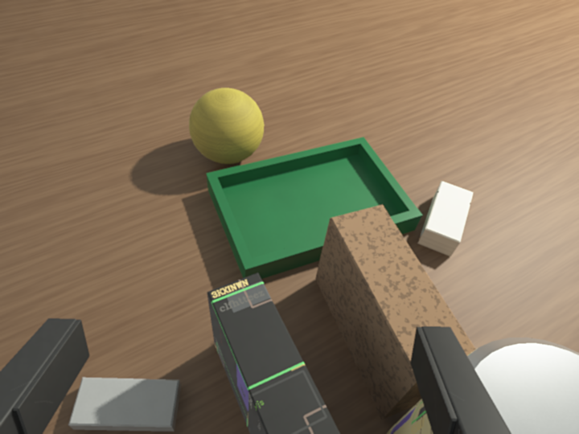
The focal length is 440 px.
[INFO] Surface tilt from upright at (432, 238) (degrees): 0
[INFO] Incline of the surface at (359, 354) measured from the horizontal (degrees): 90
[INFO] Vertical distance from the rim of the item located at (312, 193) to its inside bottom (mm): 12
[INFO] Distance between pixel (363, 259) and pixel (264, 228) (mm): 100
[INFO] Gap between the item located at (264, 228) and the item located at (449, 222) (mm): 5
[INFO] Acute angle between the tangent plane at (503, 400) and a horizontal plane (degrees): 0
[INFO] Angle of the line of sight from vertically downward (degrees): 39
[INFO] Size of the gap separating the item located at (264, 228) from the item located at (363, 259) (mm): 12
